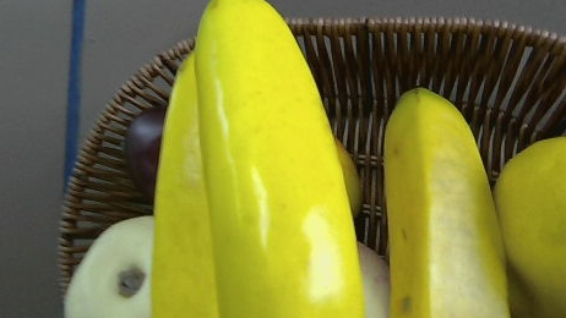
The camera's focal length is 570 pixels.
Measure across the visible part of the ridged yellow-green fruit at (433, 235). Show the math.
Actual span ≈ 3.9 cm
Edges: (388, 236), (498, 234)
Span in the image = √((498 - 388)² + (236 - 234)²) = 110 px
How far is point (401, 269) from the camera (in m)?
0.202
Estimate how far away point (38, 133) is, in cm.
37.8
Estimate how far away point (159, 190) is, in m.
0.196
